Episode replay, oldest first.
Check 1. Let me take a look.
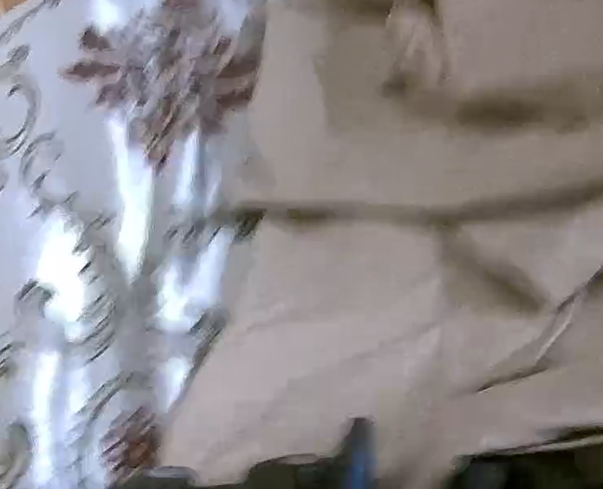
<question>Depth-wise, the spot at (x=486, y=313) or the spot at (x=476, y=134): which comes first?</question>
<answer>The spot at (x=486, y=313)</answer>
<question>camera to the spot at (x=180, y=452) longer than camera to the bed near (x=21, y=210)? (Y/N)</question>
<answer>N</answer>
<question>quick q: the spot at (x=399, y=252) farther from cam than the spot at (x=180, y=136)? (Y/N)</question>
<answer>N</answer>
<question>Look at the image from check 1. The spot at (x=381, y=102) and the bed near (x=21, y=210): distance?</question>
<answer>About 9.6 in</answer>
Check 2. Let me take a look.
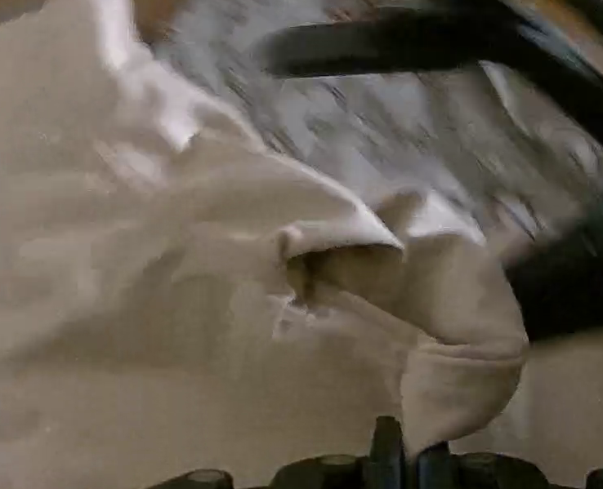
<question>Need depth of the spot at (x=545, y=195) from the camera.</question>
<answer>About 17.7 in</answer>
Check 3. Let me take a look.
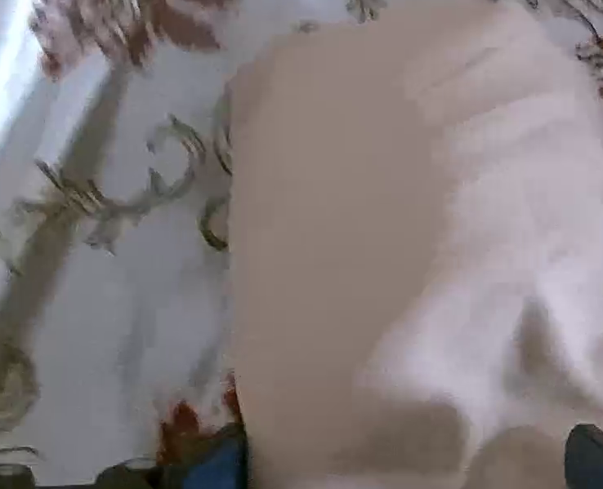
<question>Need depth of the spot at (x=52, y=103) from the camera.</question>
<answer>About 9.6 in</answer>
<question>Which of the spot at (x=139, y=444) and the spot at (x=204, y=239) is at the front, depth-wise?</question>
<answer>The spot at (x=139, y=444)</answer>
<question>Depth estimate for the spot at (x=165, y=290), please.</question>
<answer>About 9.2 in</answer>
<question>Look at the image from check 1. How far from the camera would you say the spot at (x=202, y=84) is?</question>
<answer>About 17.6 in</answer>
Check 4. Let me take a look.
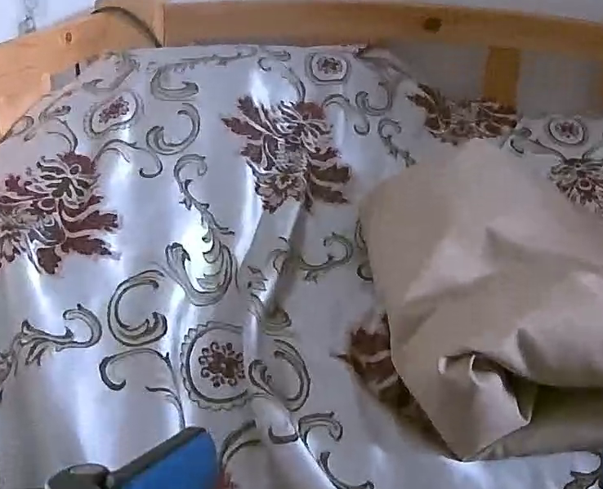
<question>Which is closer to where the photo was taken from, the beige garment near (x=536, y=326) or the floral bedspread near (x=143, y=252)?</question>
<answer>The beige garment</answer>
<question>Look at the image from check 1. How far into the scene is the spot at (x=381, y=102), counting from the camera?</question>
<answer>About 15.3 in</answer>
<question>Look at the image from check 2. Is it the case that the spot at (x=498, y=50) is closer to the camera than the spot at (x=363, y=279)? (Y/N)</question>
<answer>Y</answer>
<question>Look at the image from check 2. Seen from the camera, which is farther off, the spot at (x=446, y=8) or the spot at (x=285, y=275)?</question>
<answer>The spot at (x=285, y=275)</answer>
